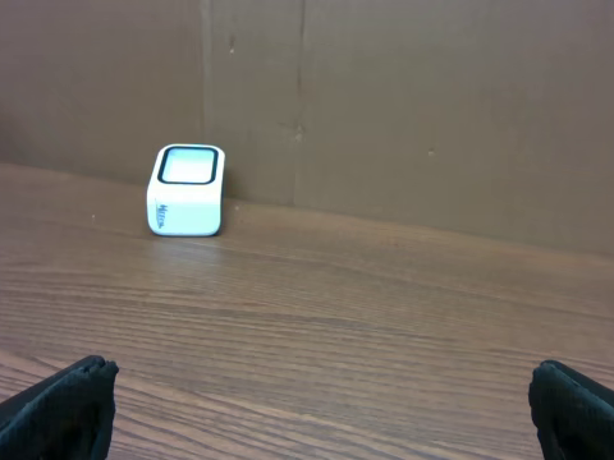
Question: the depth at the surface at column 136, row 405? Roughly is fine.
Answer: Its depth is about 31 cm.

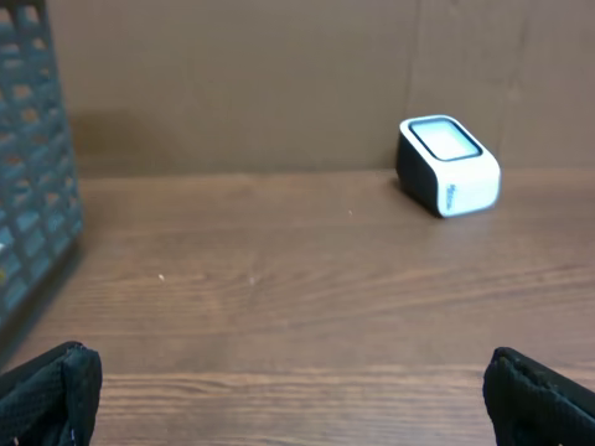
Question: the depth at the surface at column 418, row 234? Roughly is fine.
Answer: Its depth is about 46 cm.

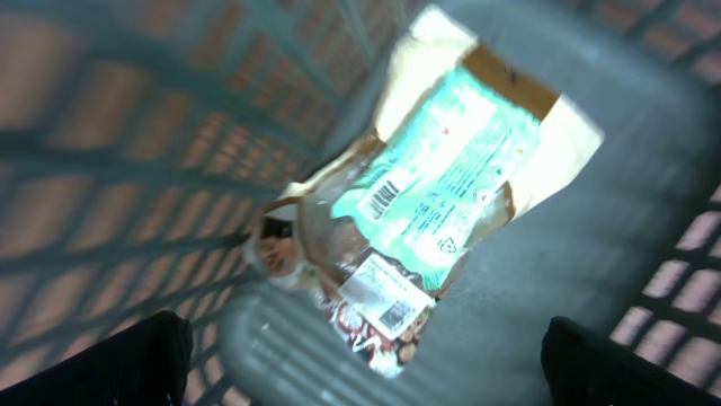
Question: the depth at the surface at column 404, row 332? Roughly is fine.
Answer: Its depth is about 24 cm.

